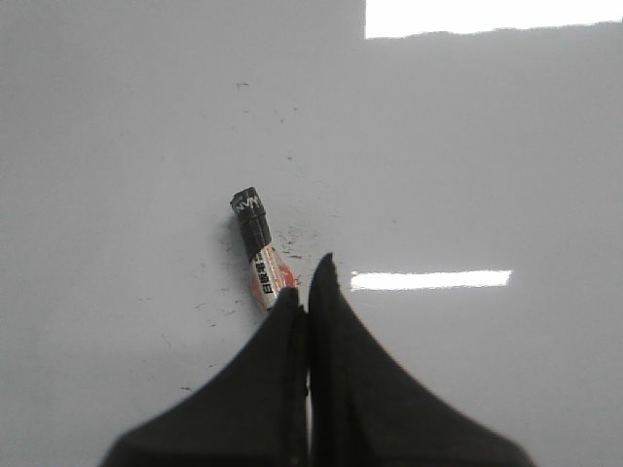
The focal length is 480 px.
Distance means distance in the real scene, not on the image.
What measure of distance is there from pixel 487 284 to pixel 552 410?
0.09m

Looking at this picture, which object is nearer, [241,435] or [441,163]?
[241,435]

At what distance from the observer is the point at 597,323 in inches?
12.95

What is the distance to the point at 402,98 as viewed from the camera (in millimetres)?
363

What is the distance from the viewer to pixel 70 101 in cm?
36.2

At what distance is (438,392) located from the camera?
1.051ft

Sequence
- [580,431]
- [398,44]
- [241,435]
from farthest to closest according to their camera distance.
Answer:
[398,44] > [580,431] > [241,435]

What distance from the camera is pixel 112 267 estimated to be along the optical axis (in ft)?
1.11

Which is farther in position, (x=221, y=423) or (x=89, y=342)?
(x=89, y=342)

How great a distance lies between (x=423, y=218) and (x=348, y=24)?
162 mm

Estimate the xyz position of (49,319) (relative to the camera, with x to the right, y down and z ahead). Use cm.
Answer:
(-18.2, 7.5, 33.3)

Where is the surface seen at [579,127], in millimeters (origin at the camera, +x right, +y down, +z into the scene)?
(198, -62, 357)

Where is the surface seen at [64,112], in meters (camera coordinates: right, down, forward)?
(-0.186, -0.075, 0.361)

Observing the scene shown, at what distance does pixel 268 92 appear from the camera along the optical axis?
36.4cm

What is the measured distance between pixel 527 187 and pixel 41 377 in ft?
1.20

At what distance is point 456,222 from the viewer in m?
0.34

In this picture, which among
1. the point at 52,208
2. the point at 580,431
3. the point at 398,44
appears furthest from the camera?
the point at 398,44

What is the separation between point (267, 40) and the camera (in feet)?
1.22

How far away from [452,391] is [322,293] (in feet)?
0.82

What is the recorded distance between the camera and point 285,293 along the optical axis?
119mm

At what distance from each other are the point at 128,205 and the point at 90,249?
4.0cm

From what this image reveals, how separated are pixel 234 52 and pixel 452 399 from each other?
296mm

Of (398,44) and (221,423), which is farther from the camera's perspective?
(398,44)
